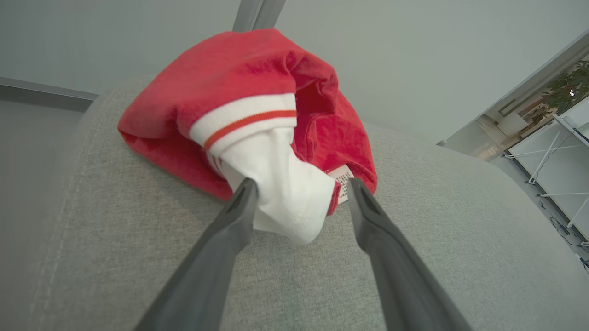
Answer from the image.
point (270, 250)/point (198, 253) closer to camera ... Point (198, 253).
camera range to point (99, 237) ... 5.2 inches.
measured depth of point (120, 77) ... 18.5 inches.
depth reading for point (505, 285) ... 10.1 inches.
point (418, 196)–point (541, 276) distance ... 9.2 inches.
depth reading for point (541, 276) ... 12.2 inches.
